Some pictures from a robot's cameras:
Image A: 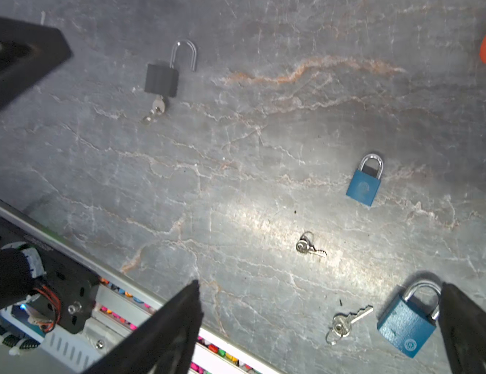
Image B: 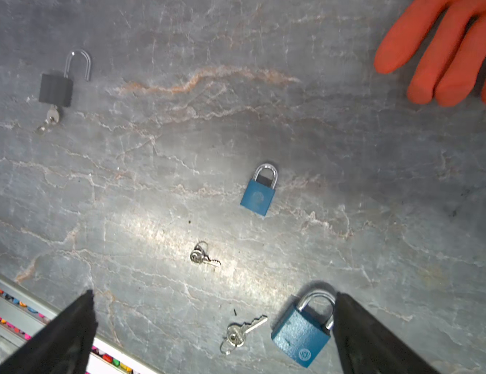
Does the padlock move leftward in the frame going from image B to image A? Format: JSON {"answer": "no"}
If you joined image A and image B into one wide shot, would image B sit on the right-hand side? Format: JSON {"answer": "yes"}
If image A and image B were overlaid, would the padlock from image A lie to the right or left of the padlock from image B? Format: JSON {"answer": "right"}
